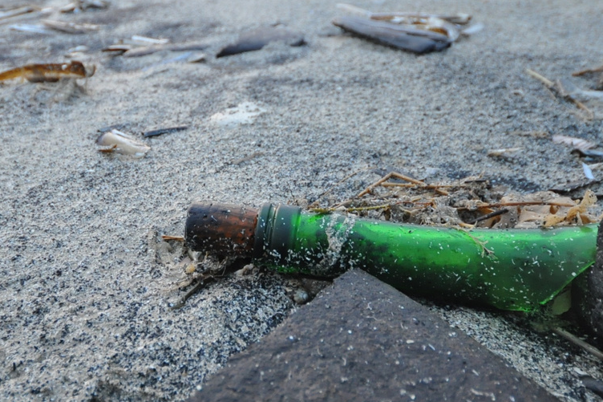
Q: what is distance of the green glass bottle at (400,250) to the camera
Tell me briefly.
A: Looks like 26.4 cm.
